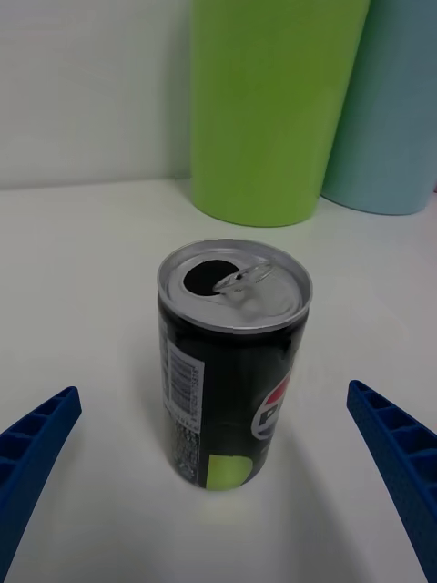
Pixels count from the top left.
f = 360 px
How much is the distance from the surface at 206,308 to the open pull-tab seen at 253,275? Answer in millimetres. 25 millimetres.
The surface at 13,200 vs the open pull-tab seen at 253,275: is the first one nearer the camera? No.
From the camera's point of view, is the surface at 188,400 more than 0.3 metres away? No.
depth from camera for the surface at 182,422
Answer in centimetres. 13.9 centimetres.
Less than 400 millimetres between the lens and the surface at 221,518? Yes.
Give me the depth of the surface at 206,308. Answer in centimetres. 11.3 centimetres.
